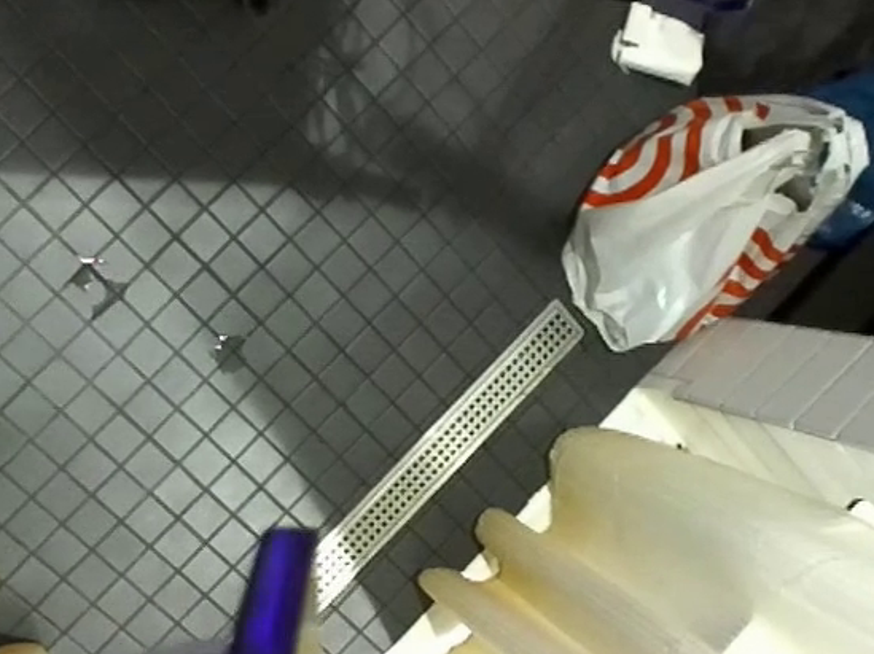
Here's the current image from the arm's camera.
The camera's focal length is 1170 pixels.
Query: To get the drain grate @ (357, 537) onto the plastic bag @ (718, 186), is the required image direction down or up?
Result: up
Query: Is the plastic bag @ (718, 186) too wide to fit between gripper fingers that open to 5 inches?
Result: Yes.
Query: What horizontal direction, left or right, takes the drain grate @ (357, 537) to the plastic bag @ (718, 186) in this picture?
Result: right
